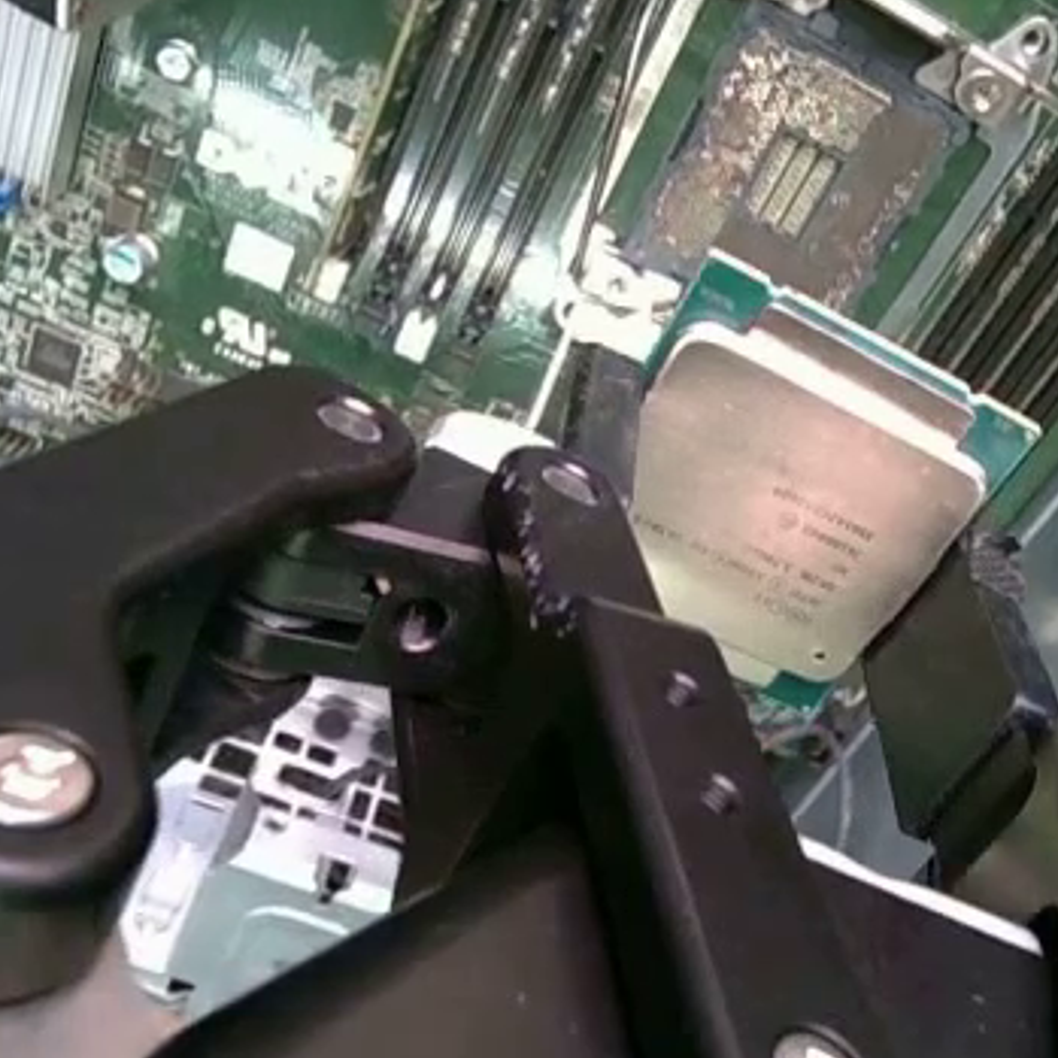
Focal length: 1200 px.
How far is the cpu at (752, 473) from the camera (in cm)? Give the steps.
Actual size ≈ 4.3 cm
Opposite edges: (640, 409), (929, 574)
Size in pixels = √((929 - 640)² + (574 - 409)²) = 333 px
Depth = focal length · actual size / size in pixels = 1200 · 4.3 / 333 = 15.5 cm
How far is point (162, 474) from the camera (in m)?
0.087
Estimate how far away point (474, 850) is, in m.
0.098
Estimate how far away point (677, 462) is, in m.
0.143
